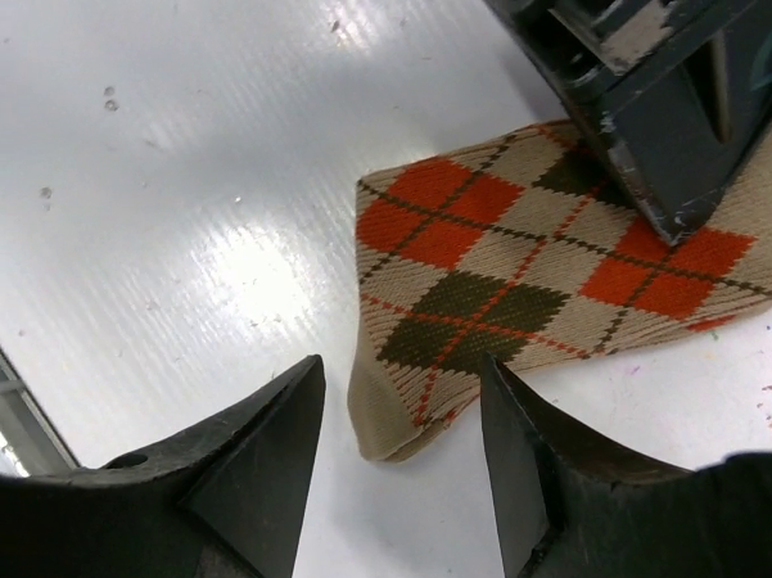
need to line the fingers up with the tan argyle sock @ (502, 247), which way, left or right?

Right.

What's the approach-axis offset to the tan argyle sock @ (502, 247) from the fingertips? No need to be exact. Write numbers in words.

Four centimetres.

